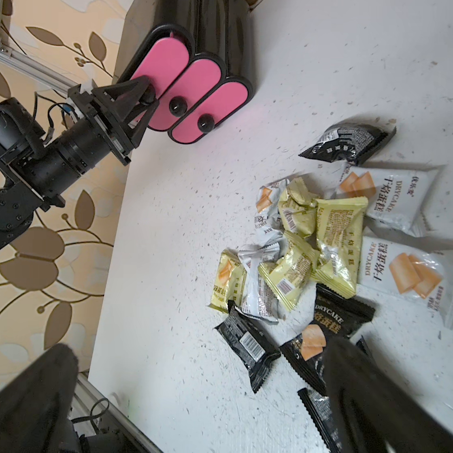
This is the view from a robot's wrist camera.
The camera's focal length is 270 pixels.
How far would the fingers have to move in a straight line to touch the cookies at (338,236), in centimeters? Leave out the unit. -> 21.2
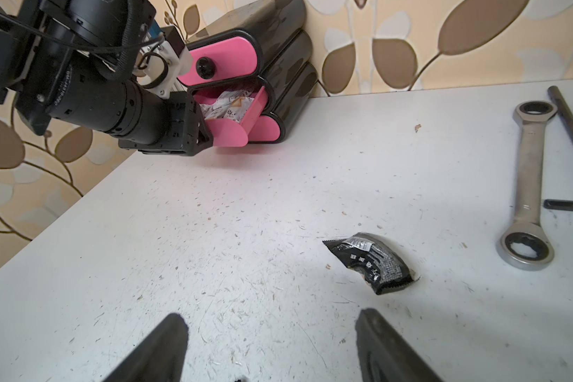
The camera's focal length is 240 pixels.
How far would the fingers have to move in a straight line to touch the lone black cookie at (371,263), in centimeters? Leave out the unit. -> 15.9
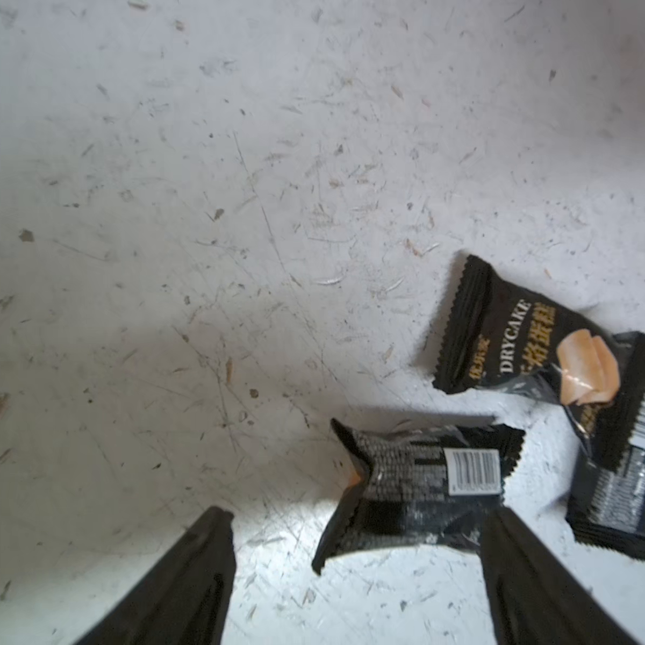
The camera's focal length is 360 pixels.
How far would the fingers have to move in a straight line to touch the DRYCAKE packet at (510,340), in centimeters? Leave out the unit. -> 8.2
